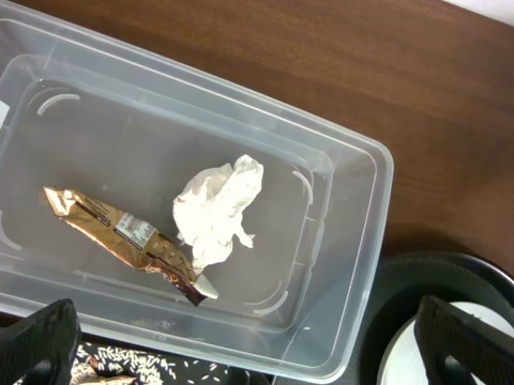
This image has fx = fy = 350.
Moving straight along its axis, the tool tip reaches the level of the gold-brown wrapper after 18.1 cm.
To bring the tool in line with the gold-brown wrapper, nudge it left.
